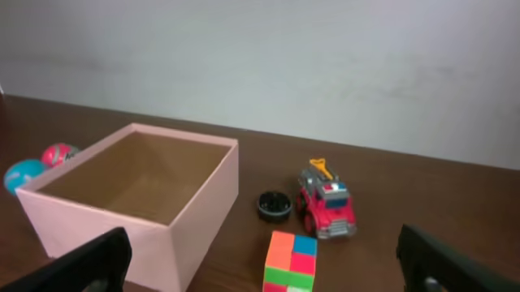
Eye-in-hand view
### Turning the photo 90 degrees so its left edge becomes the bottom, would the red toy truck be below or above the gripper?
A) below
B) above
B) above

### In the camera's view, which way, right or left, should the red toy truck be pushed to move it away from the gripper?
A) right
B) left
A) right

### If the picture were flipped upside down, would the multicoloured cube located at [289, 272] be above the red toy truck?
A) yes
B) no
A) yes

